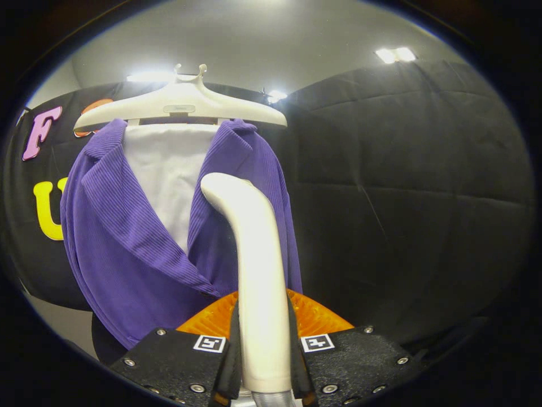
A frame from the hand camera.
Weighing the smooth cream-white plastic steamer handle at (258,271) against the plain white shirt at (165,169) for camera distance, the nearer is the smooth cream-white plastic steamer handle.
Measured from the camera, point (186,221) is 8.2 in away.
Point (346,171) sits 23.6 in from the camera.
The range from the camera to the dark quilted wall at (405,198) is 16.7 in.
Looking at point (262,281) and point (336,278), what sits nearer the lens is point (262,281).
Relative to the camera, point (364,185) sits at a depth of 21.4 in.
